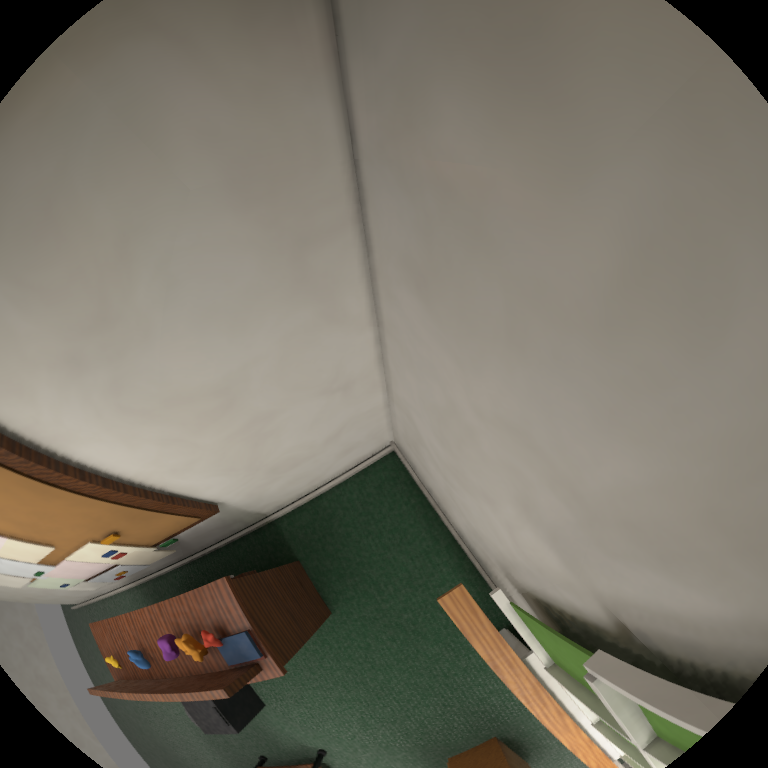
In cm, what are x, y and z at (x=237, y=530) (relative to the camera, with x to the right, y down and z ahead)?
(-140.5, 140.5, 225.5)

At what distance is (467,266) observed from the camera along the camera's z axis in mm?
446

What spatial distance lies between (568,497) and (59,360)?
1262 millimetres

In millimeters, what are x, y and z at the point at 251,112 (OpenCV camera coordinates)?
(-249, -510, 323)

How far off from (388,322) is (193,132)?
0.814 meters

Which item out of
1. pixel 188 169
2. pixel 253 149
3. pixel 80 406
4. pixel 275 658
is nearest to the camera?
pixel 188 169

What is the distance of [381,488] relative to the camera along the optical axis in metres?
2.444

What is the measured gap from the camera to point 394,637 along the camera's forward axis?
179.8 cm

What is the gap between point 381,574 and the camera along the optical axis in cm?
208.9

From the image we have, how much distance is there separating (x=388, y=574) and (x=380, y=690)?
126.9 cm

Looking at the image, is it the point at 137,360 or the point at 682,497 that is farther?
the point at 137,360

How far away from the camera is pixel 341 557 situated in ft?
7.138

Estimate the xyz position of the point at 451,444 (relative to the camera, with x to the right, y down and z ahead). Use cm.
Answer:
(26.1, 23.4, 107.2)

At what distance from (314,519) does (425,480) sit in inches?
42.21

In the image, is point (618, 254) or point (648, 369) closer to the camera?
point (618, 254)

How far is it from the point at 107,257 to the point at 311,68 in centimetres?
55.5

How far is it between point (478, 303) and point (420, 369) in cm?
47.9

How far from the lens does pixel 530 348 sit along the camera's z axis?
415mm

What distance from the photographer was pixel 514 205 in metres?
0.285

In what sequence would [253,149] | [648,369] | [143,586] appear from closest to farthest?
[648,369] < [253,149] < [143,586]

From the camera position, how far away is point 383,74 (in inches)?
10.66

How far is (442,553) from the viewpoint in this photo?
213.7 centimetres

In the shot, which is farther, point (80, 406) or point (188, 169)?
point (80, 406)
